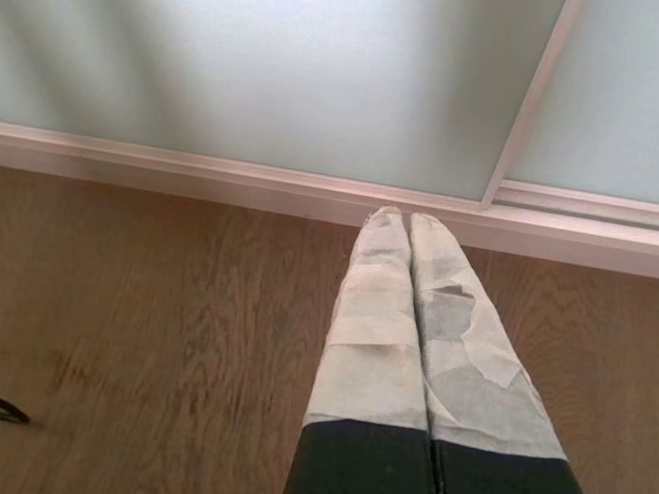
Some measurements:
**Question:** So how far away from us is the surface at <443, 34> in this picture, in mm?
**Answer:** 514 mm or so.

**Question:** Compute the depth of the surface at <289, 104> in camera coordinates. (Unit: mm)
**Answer:** It's 640 mm away.

**Question:** In terms of distance from the camera, does the surface at <524, 77> exceed the surface at <91, 388>? (yes/no)
**Answer:** No

**Question:** please estimate depth for the surface at <136, 116>
(Unit: mm)
**Answer:** I'd estimate 714 mm.

**Question:** quick check: the surface at <463, 163> or the surface at <546, 312> closer to cam?
**Answer:** It's the surface at <463, 163>.

**Question:** Determine the distance from the surface at <289, 104> to the surface at <443, 34>. (Unit: mm)
**Answer:** 194 mm

